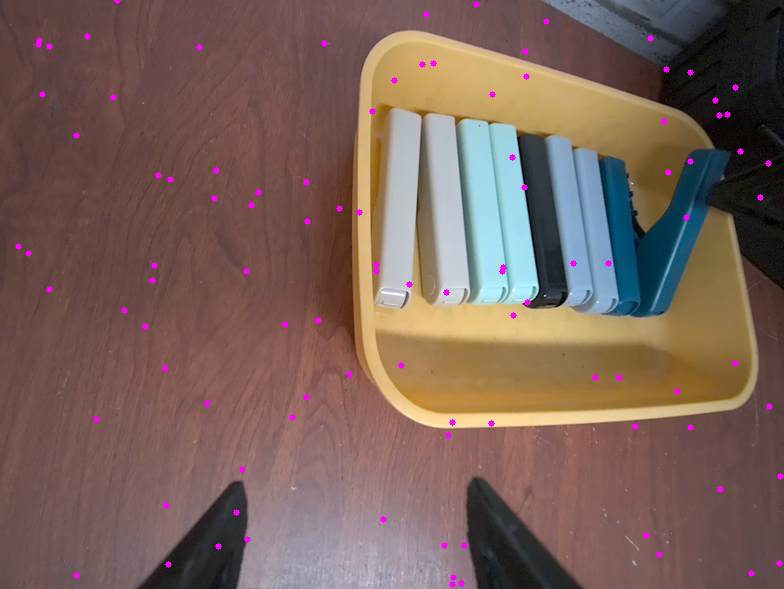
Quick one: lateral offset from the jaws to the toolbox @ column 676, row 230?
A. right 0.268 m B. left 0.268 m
A
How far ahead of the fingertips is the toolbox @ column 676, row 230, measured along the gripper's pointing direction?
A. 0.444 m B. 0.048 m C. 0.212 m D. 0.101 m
C
